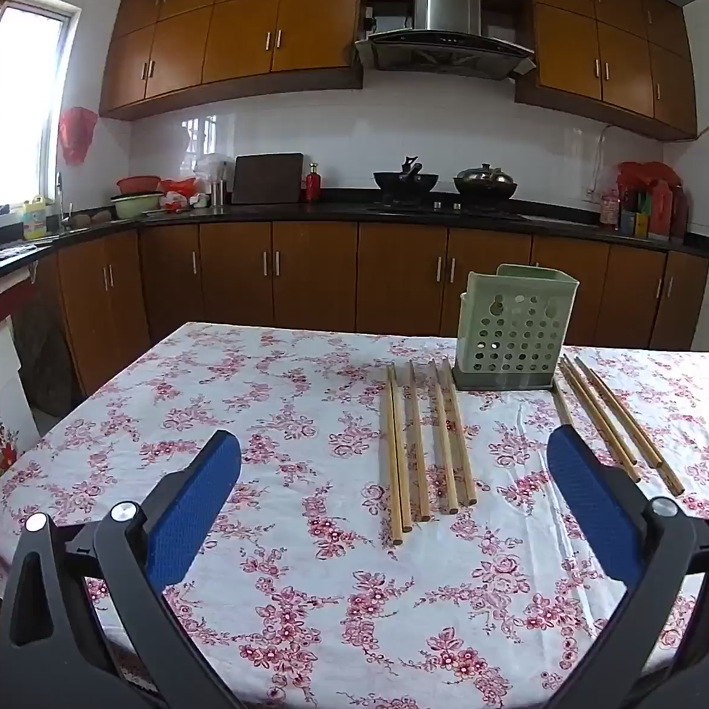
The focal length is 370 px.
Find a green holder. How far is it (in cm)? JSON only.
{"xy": [515, 325], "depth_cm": 40.2}
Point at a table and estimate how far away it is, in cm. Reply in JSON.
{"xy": [288, 624], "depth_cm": 15.3}
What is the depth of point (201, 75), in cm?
139.4
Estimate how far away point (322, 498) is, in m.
0.255
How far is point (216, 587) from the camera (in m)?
0.166
